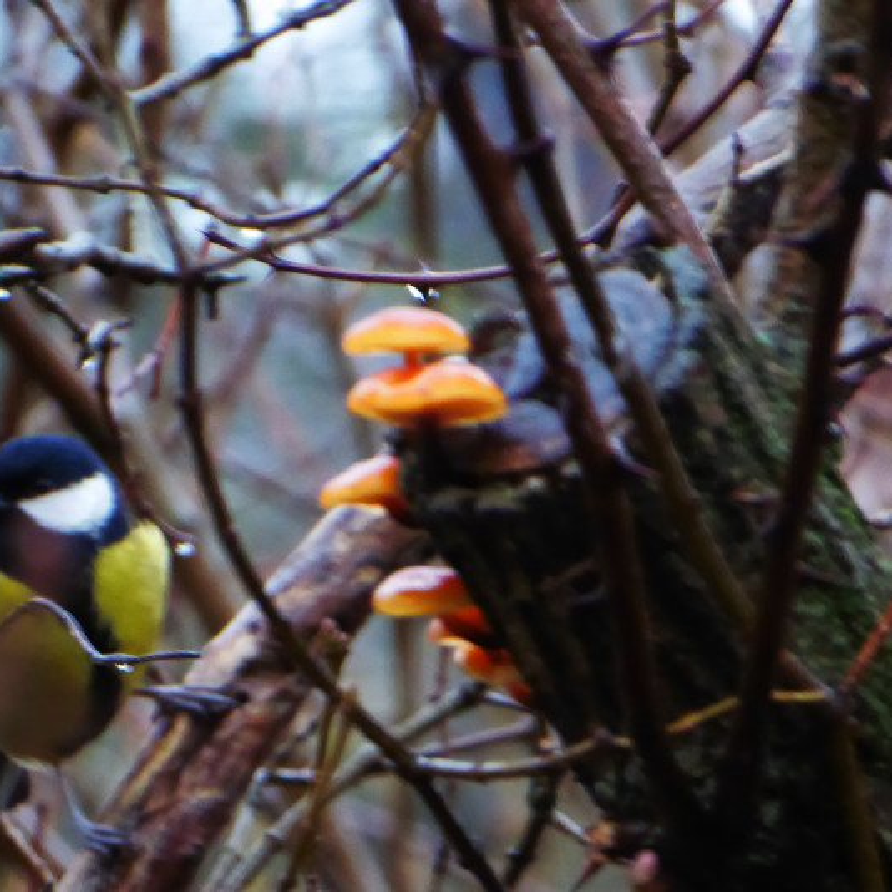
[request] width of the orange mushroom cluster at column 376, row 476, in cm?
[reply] Somewhere near 5.4 centimeters.
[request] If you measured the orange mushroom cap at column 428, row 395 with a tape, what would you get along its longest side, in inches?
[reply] I make the orange mushroom cap at column 428, row 395 about 1.6 inches.
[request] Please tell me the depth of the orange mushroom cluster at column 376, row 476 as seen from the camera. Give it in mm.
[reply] It's roughly 551 millimeters from the lens.
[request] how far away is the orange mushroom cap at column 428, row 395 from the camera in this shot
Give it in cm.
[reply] It's 51.4 centimeters away.
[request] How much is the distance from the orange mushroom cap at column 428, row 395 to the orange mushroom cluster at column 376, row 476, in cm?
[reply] It's about 4.6 centimeters.
